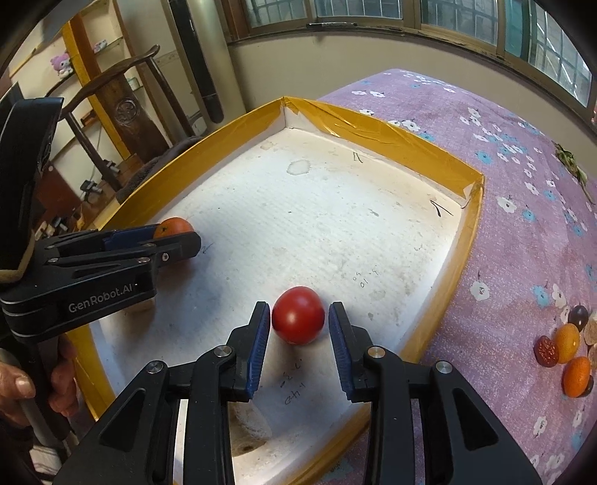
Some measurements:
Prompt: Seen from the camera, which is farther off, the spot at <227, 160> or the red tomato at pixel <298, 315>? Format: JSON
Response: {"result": "spot at <227, 160>"}

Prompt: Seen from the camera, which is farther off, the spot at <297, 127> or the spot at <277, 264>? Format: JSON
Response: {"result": "spot at <297, 127>"}

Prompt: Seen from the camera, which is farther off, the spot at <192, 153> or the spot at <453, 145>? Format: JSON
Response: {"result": "spot at <453, 145>"}

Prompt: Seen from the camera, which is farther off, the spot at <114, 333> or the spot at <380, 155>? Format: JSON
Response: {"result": "spot at <380, 155>"}

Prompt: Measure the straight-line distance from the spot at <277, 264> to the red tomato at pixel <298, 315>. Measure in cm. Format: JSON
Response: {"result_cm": 5.8}

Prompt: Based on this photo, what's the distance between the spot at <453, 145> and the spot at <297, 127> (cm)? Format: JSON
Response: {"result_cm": 20.1}

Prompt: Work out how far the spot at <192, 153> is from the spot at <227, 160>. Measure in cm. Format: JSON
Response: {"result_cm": 4.3}

